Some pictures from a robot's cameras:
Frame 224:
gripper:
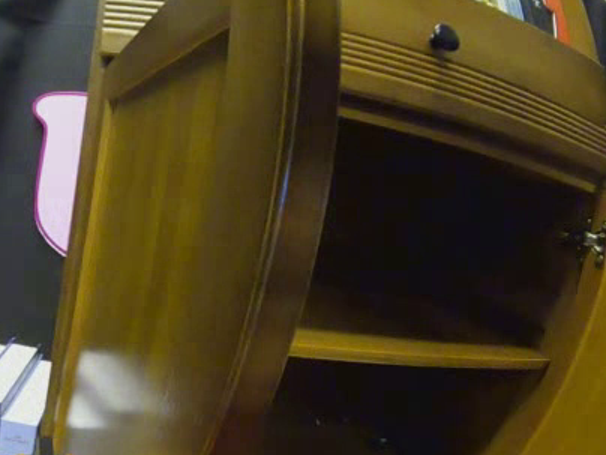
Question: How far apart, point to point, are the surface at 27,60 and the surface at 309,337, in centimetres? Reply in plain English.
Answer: About 59.4 centimeters.

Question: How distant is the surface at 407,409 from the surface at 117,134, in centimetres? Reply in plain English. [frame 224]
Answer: Just about 73.8 centimeters.

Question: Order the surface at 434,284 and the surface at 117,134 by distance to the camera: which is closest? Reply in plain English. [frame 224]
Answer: The surface at 117,134 is in front.

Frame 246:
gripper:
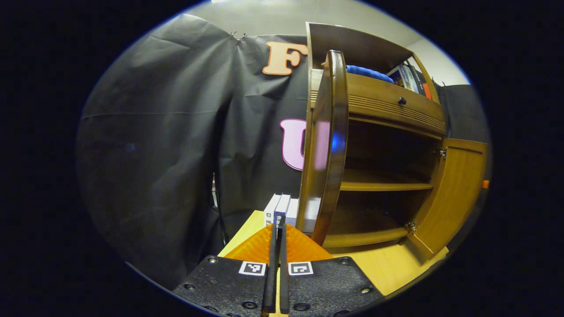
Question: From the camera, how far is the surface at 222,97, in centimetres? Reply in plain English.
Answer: I'd say 53.8 centimeters.

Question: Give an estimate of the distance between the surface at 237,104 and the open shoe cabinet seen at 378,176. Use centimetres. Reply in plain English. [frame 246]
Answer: roughly 76.8 centimeters

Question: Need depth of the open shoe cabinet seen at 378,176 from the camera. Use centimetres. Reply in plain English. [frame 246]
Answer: It's roughly 50.4 centimeters from the lens.

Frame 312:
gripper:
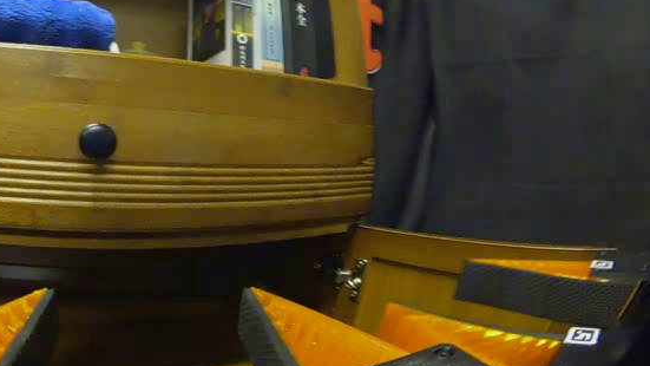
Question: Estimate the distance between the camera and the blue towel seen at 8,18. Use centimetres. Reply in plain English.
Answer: Looks like 17.9 centimeters.

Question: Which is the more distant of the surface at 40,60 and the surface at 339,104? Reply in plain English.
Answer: The surface at 339,104 is farther.

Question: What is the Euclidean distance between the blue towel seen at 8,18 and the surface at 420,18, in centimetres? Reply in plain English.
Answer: I get 118.0 centimeters.

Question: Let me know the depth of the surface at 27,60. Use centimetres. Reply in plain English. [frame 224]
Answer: Somewhere near 60.1 centimeters.

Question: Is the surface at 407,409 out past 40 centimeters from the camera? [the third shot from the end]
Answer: yes

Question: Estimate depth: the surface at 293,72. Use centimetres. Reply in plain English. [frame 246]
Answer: Somewhere near 66.3 centimeters.

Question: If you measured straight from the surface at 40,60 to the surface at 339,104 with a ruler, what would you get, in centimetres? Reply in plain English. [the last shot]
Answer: 26.1 centimeters

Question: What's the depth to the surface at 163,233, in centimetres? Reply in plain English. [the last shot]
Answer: 26.5 centimeters or so.

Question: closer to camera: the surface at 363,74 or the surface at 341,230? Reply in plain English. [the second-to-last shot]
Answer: Pretty sure it's the surface at 363,74.

